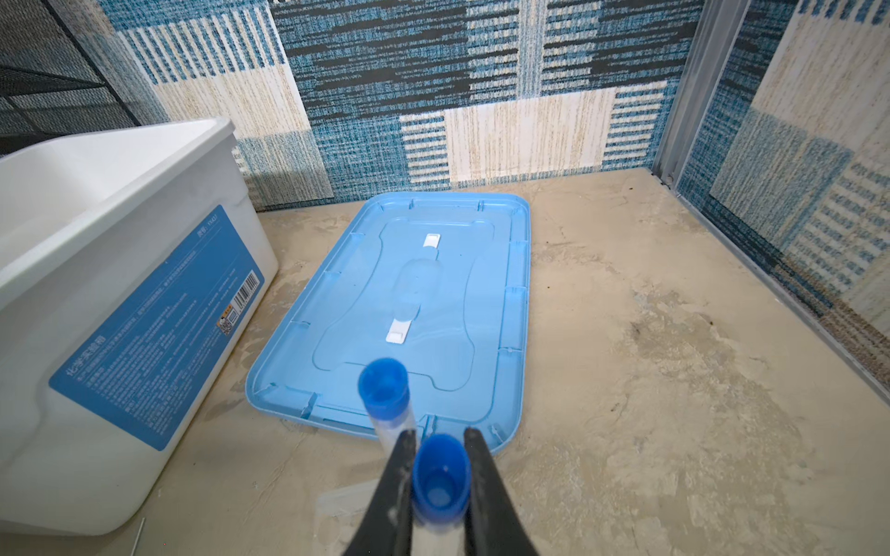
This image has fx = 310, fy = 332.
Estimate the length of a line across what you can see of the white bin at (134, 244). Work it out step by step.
Physical span ≈ 33.6 cm
Opposite edges: (138, 128), (138, 507)
Span in the image = 507 − 128 = 379 px
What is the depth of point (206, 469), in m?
0.250
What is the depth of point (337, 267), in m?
0.395
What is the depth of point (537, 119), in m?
0.486
